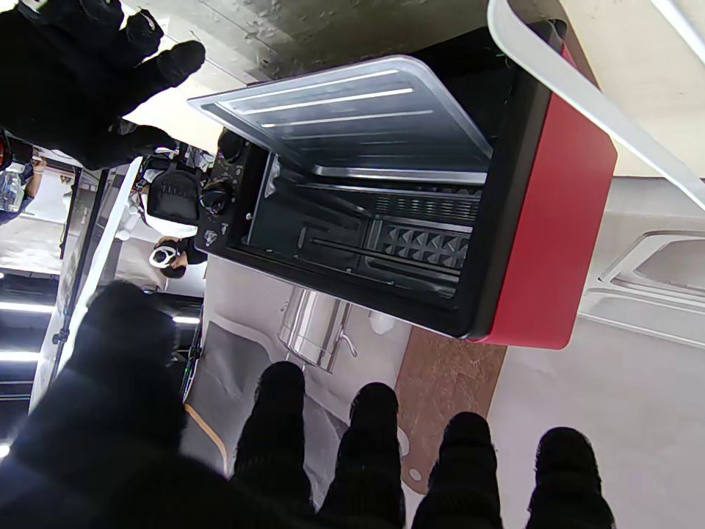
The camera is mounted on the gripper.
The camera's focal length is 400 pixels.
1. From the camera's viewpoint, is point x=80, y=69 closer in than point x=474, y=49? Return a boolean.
false
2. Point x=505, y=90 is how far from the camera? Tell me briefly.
22.3 cm.
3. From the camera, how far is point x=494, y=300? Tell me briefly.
Maybe 20.1 cm.
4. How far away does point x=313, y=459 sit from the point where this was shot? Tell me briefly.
That's 71.9 cm.
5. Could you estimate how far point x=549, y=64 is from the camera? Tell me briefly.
Around 11.6 cm.
